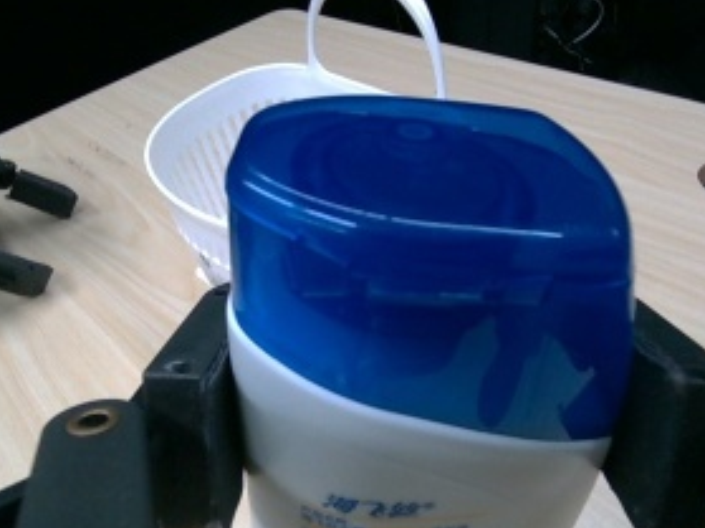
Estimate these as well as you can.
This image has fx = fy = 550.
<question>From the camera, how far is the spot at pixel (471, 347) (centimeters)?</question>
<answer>6.1 cm, roughly.</answer>
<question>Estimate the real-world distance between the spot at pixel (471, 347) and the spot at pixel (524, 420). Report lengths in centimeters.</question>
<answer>Just about 1.3 cm.</answer>
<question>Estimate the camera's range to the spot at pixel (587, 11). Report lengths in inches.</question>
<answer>Roughly 58.0 in from the viewpoint.</answer>
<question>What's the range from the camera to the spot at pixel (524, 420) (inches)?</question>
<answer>It's 2.6 in away.</answer>
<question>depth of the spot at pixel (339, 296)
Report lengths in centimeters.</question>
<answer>Close to 6.1 cm.</answer>
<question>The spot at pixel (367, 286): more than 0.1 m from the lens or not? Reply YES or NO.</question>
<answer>NO</answer>
